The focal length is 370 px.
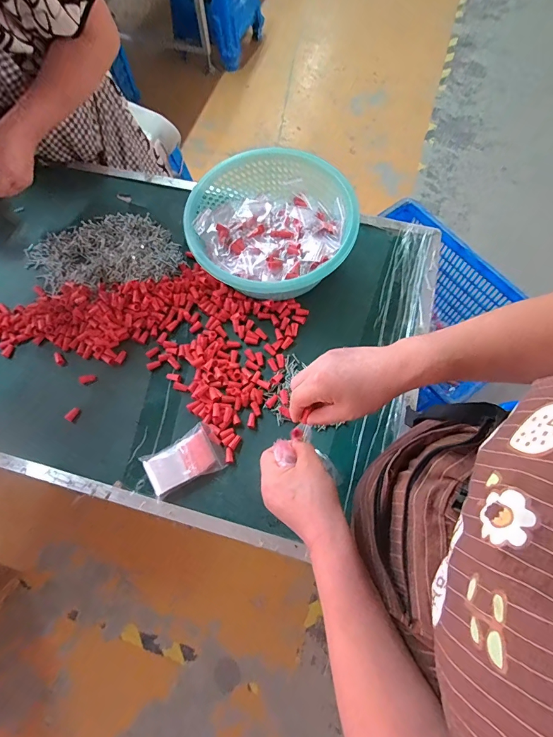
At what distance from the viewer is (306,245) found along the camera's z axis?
0.60m

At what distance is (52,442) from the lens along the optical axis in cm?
58.6

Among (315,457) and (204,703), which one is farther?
(204,703)

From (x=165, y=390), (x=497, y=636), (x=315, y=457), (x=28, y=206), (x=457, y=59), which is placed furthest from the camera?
(x=457, y=59)

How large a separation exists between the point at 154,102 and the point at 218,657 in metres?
2.61

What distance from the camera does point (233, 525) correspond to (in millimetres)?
530

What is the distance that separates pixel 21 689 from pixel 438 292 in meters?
1.86

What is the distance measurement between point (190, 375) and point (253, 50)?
233.6 cm

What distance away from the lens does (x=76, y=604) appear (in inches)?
43.22

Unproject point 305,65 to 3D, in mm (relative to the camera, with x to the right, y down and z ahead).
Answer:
(158, -1669, 2033)

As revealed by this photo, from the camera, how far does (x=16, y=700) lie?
42.65 inches

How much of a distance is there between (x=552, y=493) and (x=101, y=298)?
2.144 ft

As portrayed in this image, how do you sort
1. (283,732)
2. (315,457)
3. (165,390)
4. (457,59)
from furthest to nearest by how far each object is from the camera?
(457,59) > (283,732) > (165,390) > (315,457)

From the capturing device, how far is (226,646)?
1112 millimetres

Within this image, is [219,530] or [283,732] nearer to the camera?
[219,530]

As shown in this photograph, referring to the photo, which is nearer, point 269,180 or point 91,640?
point 269,180

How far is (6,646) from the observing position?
1083mm

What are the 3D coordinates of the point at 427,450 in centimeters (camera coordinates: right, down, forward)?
(15.3, 8.3, 37.6)

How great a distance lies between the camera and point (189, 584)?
46.17 inches

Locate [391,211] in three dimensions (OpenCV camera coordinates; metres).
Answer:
(0.392, -0.536, 1.258)

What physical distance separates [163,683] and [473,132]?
270.5 centimetres

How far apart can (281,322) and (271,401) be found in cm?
14.2

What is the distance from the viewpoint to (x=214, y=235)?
621mm
